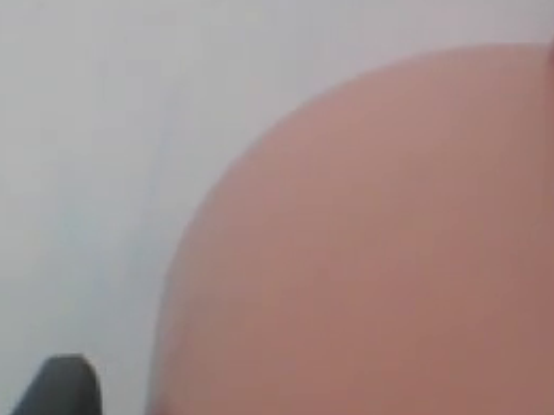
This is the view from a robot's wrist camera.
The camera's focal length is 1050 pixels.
depth of the spot at pixel <20, 58>
(1) 13.3 cm
(2) 26.4 cm
(3) 52.8 cm
(1) 13.3 cm

Tell me if the spot at pixel <160, 258> is nearer to the camera than 10 cm.
(1) Yes
(2) No
(2) No

If you stretched a string from the spot at pixel <480, 52> straight to the spot at pixel <69, 126>, how long would it be?
(1) 9.3 cm
(2) 5.2 cm
(2) 5.2 cm

I'd like to know the distance between the spot at pixel <171, 235> and the spot at pixel <359, 20>.
(1) 6.7 cm
(2) 3.7 cm
(2) 3.7 cm

Camera distance of the spot at pixel <359, 20>?
(1) 8.4 cm
(2) 3.4 cm
(3) 13.1 cm
(4) 5.3 cm
(3) 13.1 cm

Distance of the spot at pixel <20, 58> relative to the spot at pixel <160, 258>?
(1) 1.6 cm
(2) 3.3 cm
(3) 6.8 cm
(2) 3.3 cm

